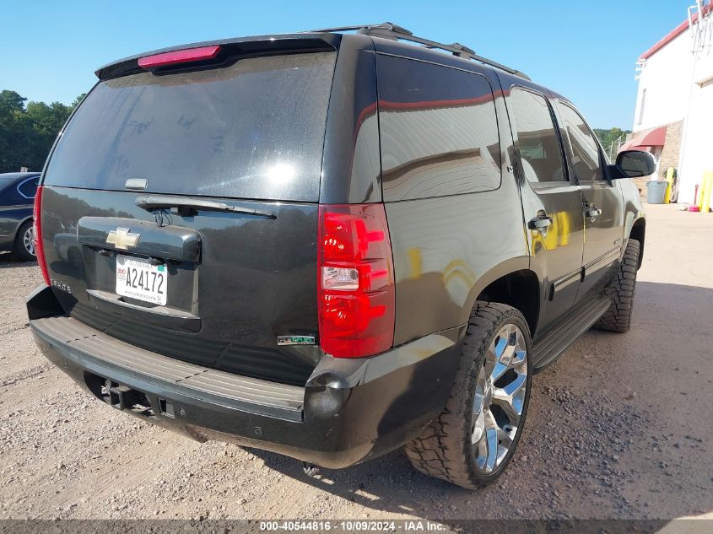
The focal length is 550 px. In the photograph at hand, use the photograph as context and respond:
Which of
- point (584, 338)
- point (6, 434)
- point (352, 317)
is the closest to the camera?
point (352, 317)

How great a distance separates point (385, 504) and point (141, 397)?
1.16m

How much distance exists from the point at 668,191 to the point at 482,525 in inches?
929

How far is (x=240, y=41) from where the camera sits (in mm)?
2055

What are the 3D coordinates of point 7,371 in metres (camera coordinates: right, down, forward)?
(-2.49, 0.74, 3.89)

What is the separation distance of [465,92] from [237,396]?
5.39 ft

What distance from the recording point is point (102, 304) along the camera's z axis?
2.40 meters

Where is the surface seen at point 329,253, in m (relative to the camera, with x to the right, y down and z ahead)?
(-0.09, -0.04, 1.80)

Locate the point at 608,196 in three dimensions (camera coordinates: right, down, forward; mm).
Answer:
(1843, -518, 3990)

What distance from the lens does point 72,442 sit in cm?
294

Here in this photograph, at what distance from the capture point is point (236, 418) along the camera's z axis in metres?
1.91

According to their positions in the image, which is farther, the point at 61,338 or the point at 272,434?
the point at 61,338

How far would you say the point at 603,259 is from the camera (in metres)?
3.97

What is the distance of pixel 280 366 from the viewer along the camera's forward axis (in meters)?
1.98

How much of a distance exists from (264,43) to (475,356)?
4.86 ft

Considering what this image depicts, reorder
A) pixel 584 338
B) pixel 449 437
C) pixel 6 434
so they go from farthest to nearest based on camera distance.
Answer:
1. pixel 584 338
2. pixel 6 434
3. pixel 449 437

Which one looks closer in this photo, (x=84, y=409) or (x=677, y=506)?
(x=677, y=506)

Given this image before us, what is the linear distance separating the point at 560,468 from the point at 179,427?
186 centimetres

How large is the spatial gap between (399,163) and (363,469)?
1588 millimetres

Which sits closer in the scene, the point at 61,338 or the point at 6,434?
the point at 61,338

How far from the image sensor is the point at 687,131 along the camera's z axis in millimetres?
21281

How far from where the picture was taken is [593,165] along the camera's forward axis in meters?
3.96

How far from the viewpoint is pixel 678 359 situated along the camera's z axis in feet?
13.9
